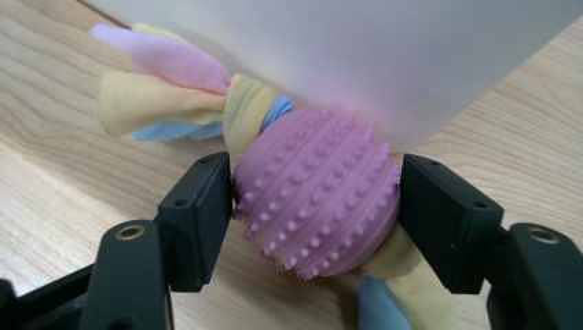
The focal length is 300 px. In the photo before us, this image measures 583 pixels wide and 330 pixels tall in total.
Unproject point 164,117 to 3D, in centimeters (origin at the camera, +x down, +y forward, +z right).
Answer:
(-1.6, 10.1, -4.3)

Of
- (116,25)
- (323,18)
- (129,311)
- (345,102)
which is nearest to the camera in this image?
(129,311)

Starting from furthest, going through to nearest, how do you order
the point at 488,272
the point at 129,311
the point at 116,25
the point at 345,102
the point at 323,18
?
the point at 116,25 → the point at 345,102 → the point at 323,18 → the point at 488,272 → the point at 129,311

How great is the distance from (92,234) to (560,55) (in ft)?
0.934

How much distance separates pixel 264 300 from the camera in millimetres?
117

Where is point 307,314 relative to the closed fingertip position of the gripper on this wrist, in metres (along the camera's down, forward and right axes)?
(0.050, 0.004, -0.002)

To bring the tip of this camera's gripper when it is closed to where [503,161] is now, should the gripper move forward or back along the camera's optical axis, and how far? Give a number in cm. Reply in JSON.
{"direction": "forward", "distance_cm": 4.3}

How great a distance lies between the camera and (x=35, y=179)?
0.408 feet

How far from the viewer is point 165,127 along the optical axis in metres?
0.109

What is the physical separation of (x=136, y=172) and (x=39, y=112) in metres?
0.056

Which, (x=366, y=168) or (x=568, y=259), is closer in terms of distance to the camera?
(x=568, y=259)

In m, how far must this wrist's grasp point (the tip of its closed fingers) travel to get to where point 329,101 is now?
0.036

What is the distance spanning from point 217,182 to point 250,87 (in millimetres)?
37

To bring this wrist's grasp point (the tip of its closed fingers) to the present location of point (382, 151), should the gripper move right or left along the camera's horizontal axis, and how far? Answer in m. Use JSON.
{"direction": "right", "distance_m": 0.020}

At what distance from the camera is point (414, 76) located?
9.4 cm

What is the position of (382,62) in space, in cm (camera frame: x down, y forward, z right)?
(-3.3, 9.4, 2.9)

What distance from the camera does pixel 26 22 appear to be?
0.509 feet

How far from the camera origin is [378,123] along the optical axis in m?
0.119

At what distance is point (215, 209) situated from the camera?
81 mm

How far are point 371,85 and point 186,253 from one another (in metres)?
0.079

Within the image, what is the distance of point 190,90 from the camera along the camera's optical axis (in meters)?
0.102

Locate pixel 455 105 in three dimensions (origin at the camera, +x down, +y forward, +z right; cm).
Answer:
(-2.1, 10.2, 5.7)

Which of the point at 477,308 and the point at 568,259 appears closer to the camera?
the point at 568,259

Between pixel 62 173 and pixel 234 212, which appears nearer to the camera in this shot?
pixel 234 212

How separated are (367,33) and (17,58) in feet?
0.554

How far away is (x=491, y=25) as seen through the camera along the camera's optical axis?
7.3cm

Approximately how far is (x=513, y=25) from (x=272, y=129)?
0.222ft
